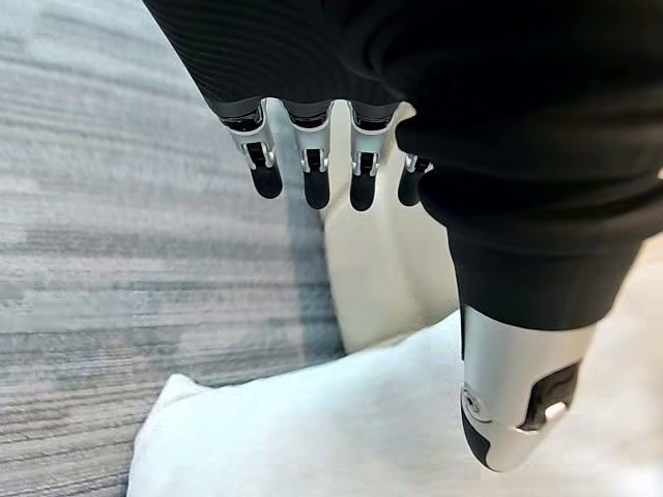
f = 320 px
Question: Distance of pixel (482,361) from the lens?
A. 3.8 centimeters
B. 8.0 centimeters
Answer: B

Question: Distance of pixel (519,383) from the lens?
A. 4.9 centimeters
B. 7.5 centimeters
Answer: B

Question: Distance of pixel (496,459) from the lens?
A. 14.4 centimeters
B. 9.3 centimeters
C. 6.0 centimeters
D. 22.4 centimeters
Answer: B

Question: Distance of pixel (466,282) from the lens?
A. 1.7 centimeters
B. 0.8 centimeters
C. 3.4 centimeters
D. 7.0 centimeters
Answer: D

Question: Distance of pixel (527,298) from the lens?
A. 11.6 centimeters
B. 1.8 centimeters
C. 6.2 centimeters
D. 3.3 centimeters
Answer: C

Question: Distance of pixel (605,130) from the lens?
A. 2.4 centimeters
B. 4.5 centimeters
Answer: B

